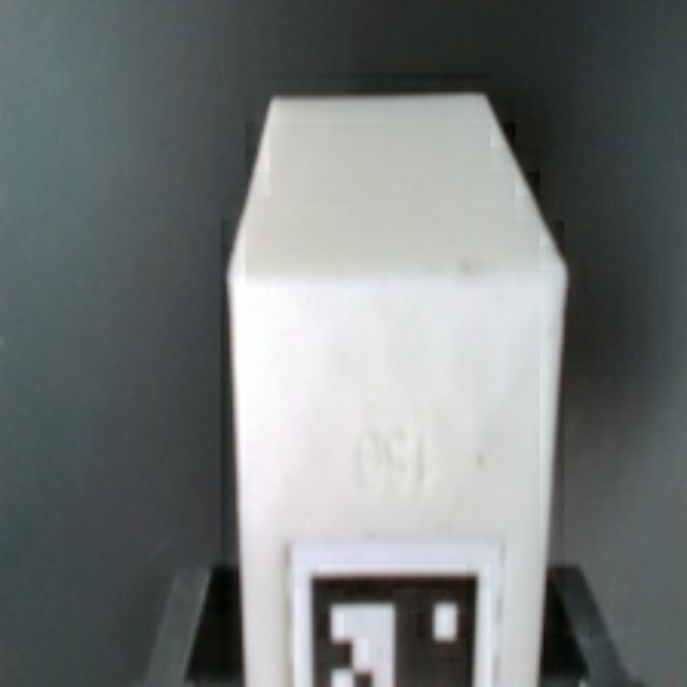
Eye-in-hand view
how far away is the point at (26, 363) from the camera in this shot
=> 4.3 inches
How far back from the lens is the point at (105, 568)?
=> 4.6 inches
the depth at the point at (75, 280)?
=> 4.2 inches
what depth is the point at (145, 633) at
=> 4.7 inches
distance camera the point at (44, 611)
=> 4.7 inches
